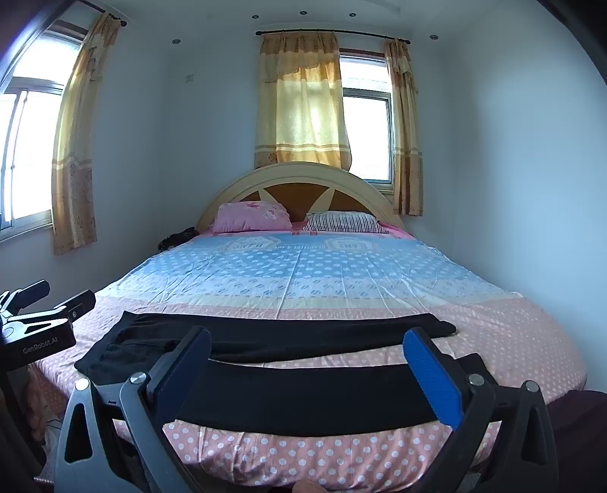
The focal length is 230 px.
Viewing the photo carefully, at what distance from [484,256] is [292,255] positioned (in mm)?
1627

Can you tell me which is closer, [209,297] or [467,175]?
[209,297]

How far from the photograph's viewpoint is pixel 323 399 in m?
0.31

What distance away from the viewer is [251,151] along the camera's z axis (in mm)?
1914

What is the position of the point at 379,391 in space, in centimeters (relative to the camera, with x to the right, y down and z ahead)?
(11.5, 20.5, 31.4)

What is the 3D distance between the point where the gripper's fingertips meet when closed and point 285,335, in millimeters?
384

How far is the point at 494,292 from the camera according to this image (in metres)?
0.63

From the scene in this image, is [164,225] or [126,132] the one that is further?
[164,225]

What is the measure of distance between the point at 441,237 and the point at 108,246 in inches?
117.67

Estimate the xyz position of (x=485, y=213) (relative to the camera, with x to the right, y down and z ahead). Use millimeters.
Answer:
(1499, -399, 1496)

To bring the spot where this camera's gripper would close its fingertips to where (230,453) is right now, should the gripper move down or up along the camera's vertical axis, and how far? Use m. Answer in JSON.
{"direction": "down", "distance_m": 0.218}

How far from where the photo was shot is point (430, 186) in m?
1.94

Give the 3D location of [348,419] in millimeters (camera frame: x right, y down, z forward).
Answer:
(61, 224, 273)

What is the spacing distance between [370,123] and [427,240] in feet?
4.17

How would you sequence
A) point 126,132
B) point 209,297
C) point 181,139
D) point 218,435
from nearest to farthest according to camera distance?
point 218,435 → point 209,297 → point 126,132 → point 181,139

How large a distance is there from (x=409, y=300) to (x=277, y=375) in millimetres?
452

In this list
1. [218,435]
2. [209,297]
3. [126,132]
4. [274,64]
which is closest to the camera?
[218,435]

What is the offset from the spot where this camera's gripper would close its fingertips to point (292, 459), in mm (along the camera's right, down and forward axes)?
(-18, 217, 89)

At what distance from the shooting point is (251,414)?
11.19 inches

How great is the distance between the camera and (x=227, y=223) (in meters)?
1.61

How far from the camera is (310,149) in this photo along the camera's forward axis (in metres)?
1.91

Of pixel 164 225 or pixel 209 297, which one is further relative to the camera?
pixel 164 225

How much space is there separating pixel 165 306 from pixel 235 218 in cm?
111.7

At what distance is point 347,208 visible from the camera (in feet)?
6.53

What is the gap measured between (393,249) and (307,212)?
988mm

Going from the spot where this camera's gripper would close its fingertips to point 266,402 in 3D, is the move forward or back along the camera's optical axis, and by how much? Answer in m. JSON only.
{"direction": "forward", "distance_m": 0.178}

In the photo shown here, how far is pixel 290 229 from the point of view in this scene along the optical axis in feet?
5.42
